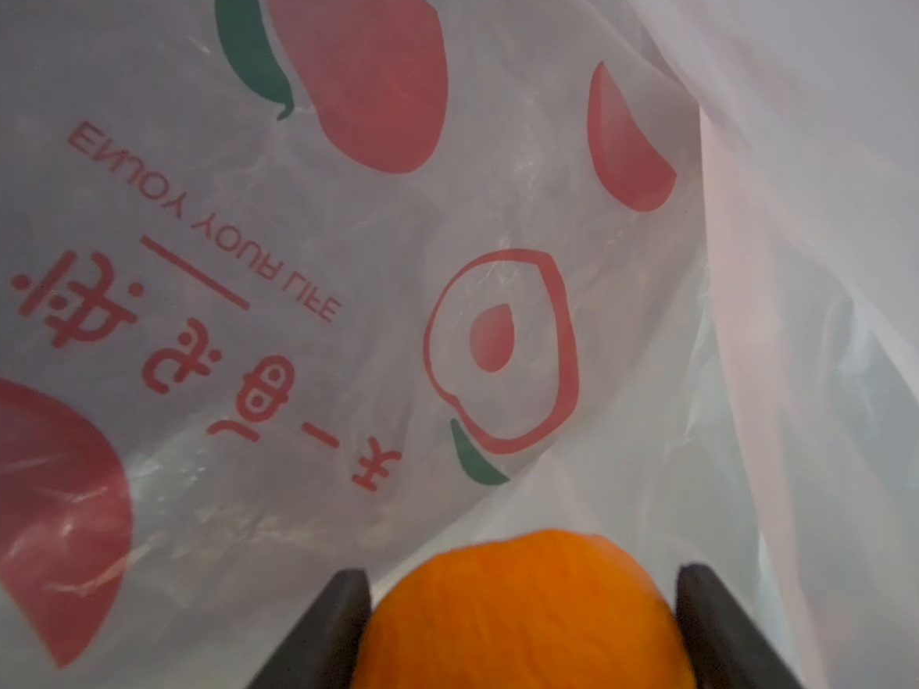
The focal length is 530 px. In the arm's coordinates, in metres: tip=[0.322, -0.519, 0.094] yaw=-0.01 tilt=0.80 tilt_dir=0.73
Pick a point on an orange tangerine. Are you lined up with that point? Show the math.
Orange tangerine: pixel (523, 650)
Where the gripper would land, going straight down: (506, 600)
Gap right in the image ≈ -0.013 m, ignoring height (the point only appears right of the landing spot because of the viewpoint)
Gap up in the image ≈ 0.006 m, ignoring height (the point only appears below the landing spot because of the viewpoint)
Image right, in the arm's axes = (cos(yaw), sin(yaw)) = (cos(-0.01), sin(-0.01)) = (1.000, -0.010)
Image up, in the arm's axes = (-sin(yaw), cos(yaw)) = (0.010, 1.000)
Move = gap right × image right + gap up × image up = -0.013 × (1.000, -0.010) + 0.006 × (0.010, 1.000) = (-0.013, 0.006) m
New position = tip + move = (0.322, -0.519) + (-0.013, 0.006) = (0.309, -0.513) m
Distance to move = √((-0.013)² + 0.006²) = 0.014 m
Lined up (within 0.02 m)? 0.014 < 0.02, so yes
